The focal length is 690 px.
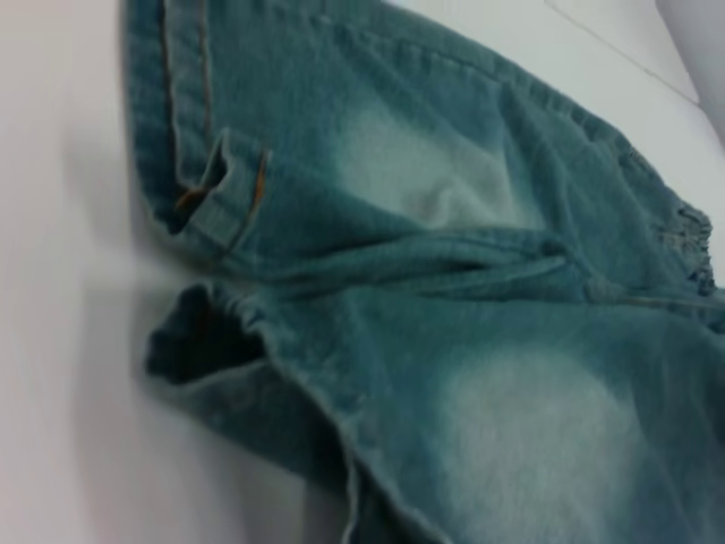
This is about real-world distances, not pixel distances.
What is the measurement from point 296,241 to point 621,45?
60.8 cm

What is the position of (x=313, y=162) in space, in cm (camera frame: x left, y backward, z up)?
(1.7, -28.5, 4.7)

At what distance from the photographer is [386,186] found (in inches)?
12.36

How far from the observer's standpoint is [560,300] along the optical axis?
0.340 metres

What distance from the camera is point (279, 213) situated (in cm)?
22.3

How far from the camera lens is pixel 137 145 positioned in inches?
8.89

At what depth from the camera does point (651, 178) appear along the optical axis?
1.757 feet

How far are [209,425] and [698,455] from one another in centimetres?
32.9

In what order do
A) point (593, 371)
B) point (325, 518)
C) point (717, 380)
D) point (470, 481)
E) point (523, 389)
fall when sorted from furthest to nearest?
point (717, 380) → point (593, 371) → point (523, 389) → point (470, 481) → point (325, 518)

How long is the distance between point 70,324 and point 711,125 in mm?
909

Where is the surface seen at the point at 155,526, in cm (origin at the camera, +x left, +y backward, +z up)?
(5.2, -18.1, -6.5)

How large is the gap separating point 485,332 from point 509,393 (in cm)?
3.0

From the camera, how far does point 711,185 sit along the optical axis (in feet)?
2.432

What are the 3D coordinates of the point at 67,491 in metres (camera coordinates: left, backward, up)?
(0.070, -0.169, -0.052)

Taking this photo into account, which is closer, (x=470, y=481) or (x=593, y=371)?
(x=470, y=481)

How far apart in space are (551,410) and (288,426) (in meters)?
0.156

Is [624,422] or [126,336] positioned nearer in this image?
[126,336]

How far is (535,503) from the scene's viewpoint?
0.283 metres

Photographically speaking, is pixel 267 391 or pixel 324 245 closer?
pixel 267 391

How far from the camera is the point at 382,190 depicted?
1.017 feet

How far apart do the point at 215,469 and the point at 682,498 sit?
0.292m

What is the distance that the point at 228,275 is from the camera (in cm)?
22.1

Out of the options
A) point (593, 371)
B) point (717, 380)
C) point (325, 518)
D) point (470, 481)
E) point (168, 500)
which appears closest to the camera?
point (168, 500)
